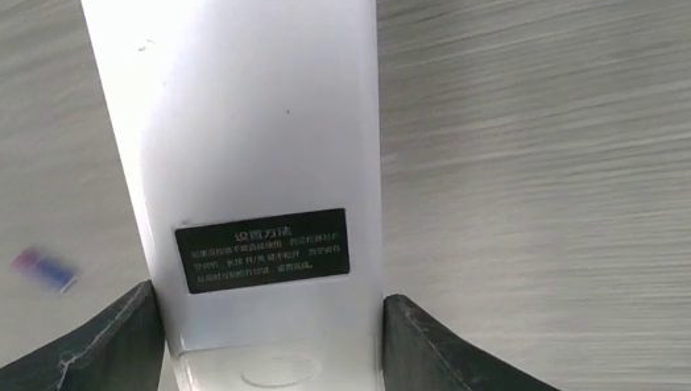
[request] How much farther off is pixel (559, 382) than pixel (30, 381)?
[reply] about 19.2 cm
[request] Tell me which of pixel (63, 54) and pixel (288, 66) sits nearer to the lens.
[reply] pixel (288, 66)
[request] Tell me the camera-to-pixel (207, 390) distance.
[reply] about 13.6 cm
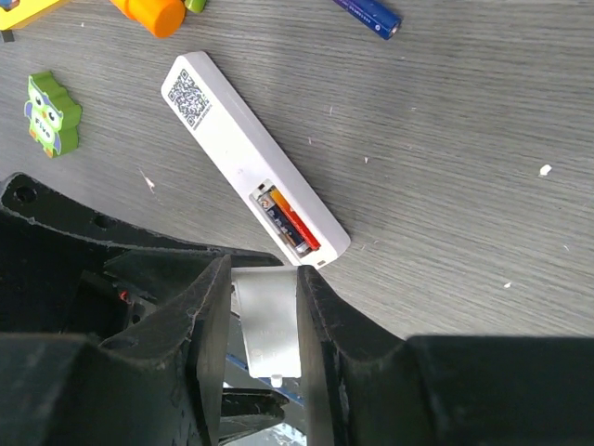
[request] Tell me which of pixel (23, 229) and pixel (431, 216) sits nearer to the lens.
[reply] pixel (23, 229)
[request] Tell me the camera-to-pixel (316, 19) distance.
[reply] about 19.7 cm
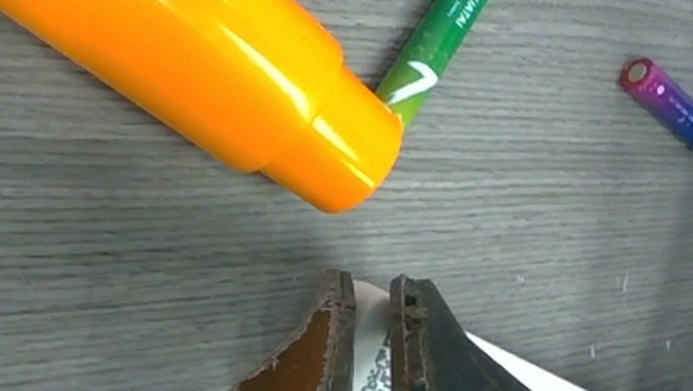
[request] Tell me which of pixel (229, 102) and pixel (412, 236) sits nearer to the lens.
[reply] pixel (229, 102)
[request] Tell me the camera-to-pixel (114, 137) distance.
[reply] about 14.2 cm
